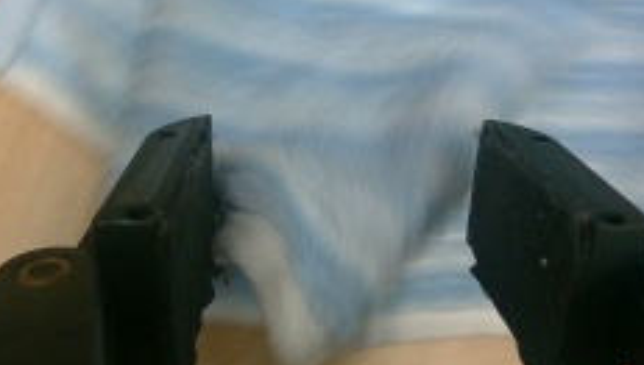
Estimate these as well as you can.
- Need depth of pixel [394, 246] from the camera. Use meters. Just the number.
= 0.168
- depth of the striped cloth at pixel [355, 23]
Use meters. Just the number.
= 0.173
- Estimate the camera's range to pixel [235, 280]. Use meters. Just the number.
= 0.167
